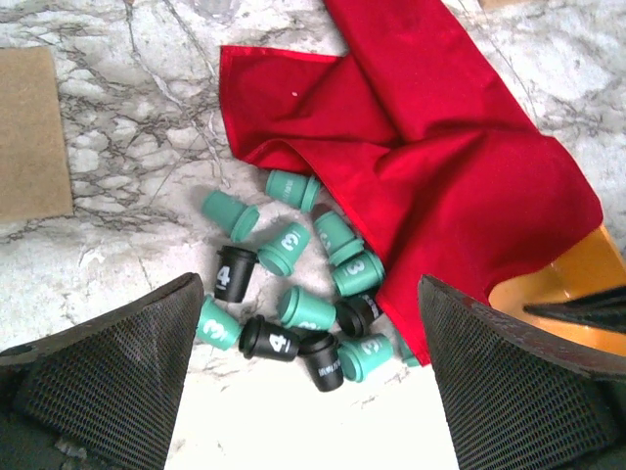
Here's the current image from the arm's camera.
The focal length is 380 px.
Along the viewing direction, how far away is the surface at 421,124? 14.7 in.
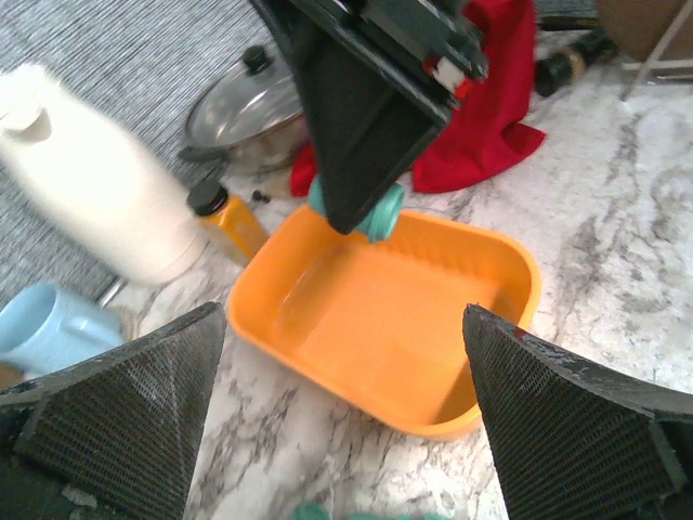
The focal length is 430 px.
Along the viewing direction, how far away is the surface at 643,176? 15.1 in.
